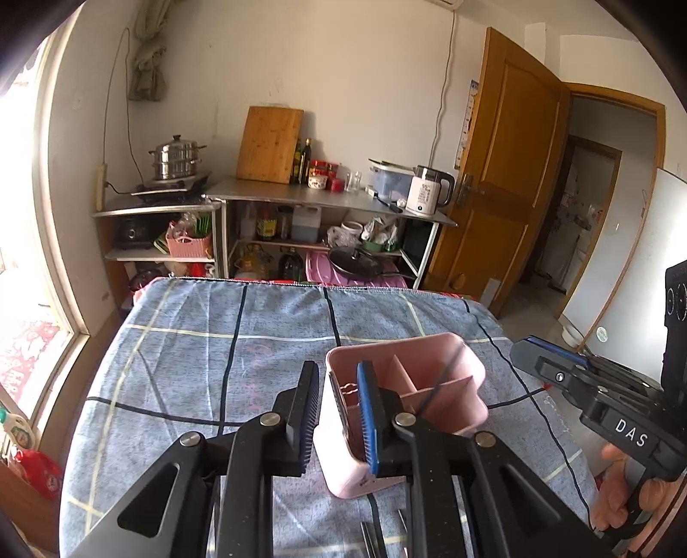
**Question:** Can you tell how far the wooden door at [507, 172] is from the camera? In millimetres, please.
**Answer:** It's roughly 1155 mm from the lens.

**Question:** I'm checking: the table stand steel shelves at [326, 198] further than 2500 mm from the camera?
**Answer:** Nope.

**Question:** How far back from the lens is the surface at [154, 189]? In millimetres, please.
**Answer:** Its depth is about 890 mm.

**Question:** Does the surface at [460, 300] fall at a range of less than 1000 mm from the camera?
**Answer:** Yep.

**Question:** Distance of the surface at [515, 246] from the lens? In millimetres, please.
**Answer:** Around 1469 mm.

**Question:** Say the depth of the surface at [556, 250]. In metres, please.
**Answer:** Around 2.614 m.

